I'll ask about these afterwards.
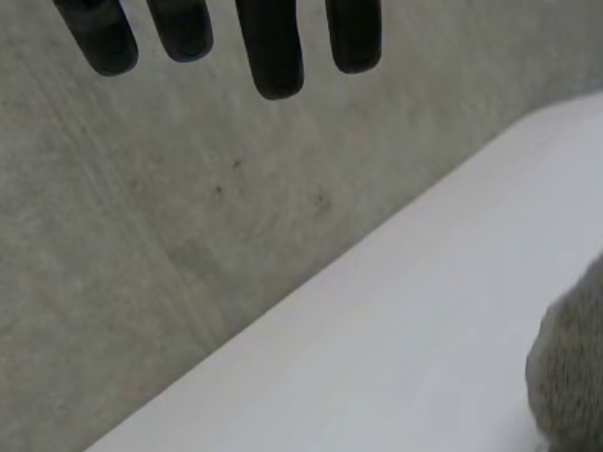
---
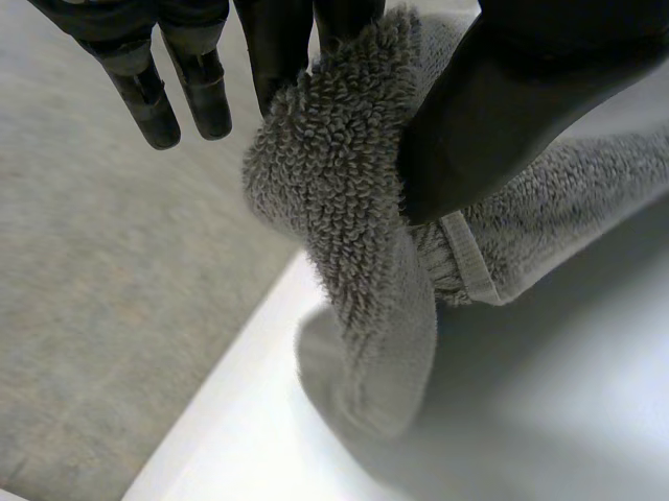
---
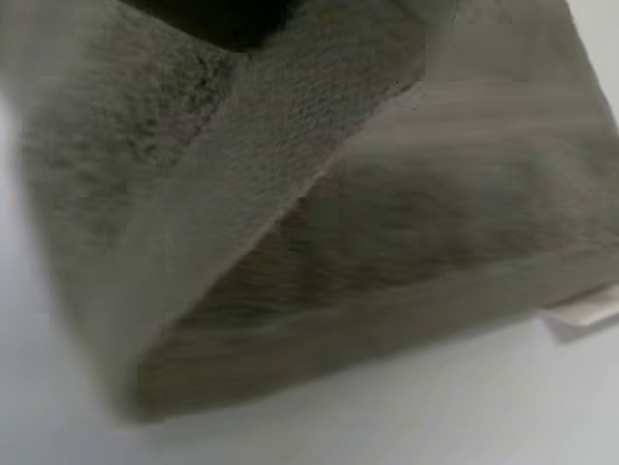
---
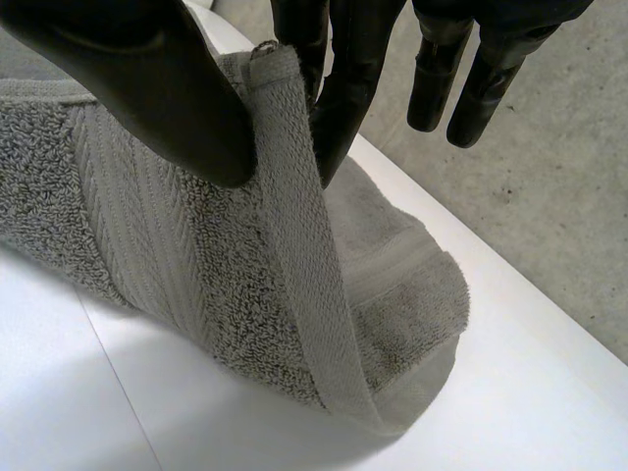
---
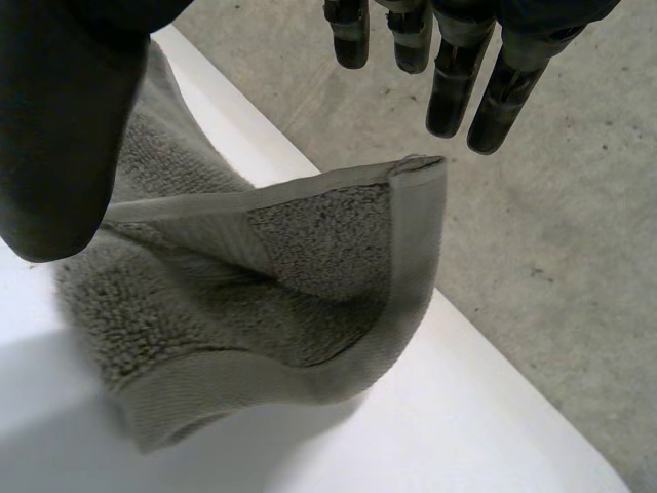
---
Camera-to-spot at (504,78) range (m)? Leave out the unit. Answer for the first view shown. 0.954
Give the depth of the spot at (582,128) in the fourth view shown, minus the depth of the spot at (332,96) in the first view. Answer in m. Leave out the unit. -0.294
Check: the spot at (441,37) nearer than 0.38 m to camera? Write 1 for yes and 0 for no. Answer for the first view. 0
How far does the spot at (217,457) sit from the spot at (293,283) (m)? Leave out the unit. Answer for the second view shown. 0.267
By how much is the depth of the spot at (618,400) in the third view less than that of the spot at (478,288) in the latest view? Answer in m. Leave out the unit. 0.258
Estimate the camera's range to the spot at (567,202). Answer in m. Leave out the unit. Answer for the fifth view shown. 0.491
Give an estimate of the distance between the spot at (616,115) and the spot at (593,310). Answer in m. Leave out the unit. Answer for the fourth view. 0.249
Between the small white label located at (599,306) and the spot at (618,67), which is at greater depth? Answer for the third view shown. spot at (618,67)
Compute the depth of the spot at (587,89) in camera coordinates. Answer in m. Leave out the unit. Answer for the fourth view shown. 0.487
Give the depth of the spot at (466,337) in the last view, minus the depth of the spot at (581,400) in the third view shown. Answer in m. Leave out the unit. 0.200
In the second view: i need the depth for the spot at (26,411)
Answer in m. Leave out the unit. 0.533
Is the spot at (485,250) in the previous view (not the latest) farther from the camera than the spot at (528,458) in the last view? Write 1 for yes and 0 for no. 1
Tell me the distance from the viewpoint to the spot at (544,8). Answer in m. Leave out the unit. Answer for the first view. 1.014
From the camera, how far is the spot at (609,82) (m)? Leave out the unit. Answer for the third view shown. 0.370
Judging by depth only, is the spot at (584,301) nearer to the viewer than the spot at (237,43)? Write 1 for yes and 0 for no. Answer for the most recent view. 1
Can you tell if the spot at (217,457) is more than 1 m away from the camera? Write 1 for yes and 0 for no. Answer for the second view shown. 0
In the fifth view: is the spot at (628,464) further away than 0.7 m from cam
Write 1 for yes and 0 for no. 0
